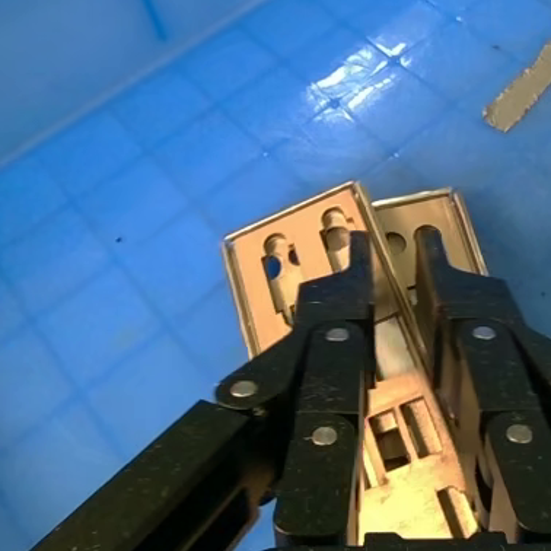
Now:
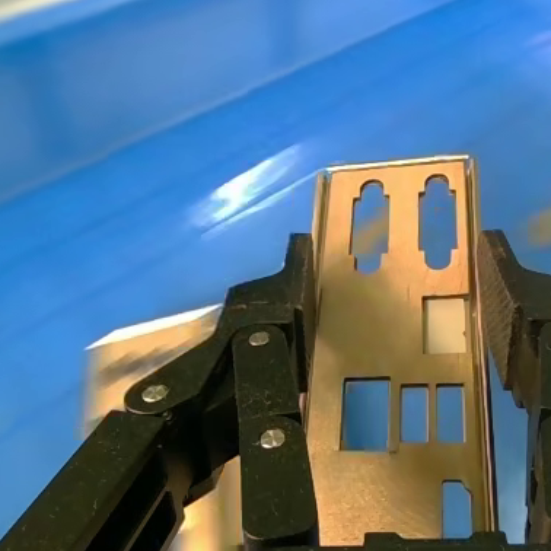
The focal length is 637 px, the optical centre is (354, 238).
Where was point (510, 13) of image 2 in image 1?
out of view
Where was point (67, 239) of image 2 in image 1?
[176, 135]
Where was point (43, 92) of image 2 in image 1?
out of view
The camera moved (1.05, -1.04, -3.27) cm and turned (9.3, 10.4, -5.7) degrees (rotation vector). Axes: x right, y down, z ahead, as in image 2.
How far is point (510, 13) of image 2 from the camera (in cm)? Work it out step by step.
Same point in image 1: out of view, so can't triangulate
Estimated depth ~ 42.1 cm
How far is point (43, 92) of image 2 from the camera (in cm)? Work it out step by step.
Same point in image 1: out of view, so can't triangulate
Estimated depth ~ 25.6 cm
